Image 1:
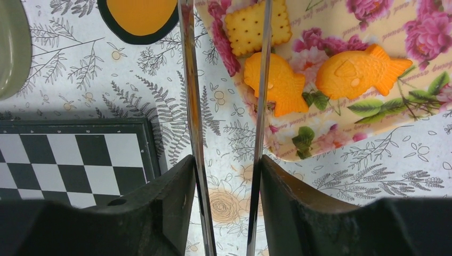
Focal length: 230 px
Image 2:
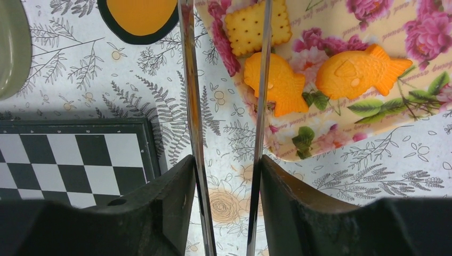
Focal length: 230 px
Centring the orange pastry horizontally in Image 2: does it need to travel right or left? left
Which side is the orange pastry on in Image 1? right
